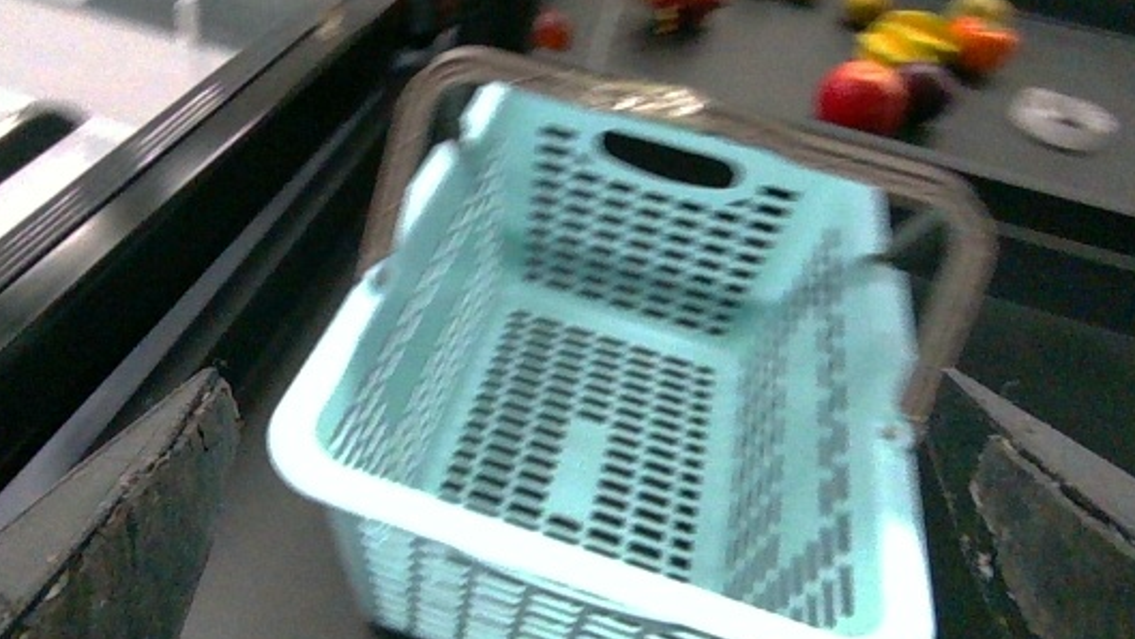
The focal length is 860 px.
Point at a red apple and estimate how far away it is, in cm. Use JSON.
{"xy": [863, 95], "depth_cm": 102.3}
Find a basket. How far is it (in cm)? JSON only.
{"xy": [610, 399], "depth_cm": 67.2}
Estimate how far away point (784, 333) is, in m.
0.63
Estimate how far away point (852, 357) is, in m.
0.49
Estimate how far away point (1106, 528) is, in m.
0.07
